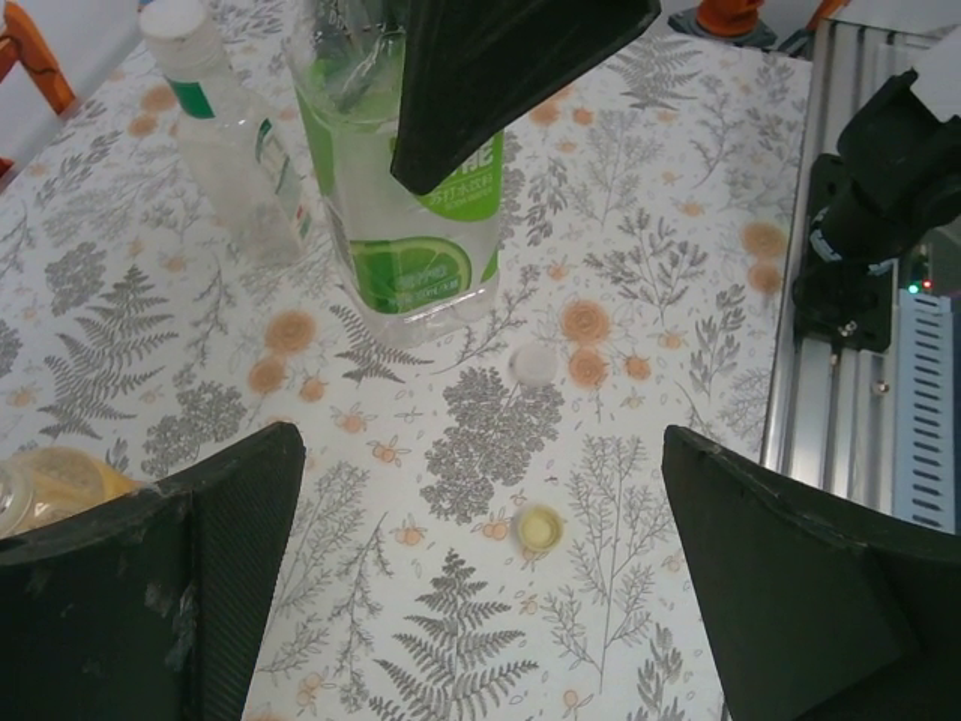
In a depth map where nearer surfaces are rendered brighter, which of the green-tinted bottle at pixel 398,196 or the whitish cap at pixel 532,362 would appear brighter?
The green-tinted bottle
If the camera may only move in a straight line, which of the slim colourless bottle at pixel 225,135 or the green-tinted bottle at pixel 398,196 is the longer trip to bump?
The slim colourless bottle
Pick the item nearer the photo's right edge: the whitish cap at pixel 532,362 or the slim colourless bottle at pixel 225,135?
The whitish cap
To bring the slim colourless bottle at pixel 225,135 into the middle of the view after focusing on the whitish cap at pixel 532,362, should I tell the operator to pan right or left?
Left
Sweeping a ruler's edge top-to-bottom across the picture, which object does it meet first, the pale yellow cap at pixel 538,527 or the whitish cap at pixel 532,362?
The whitish cap
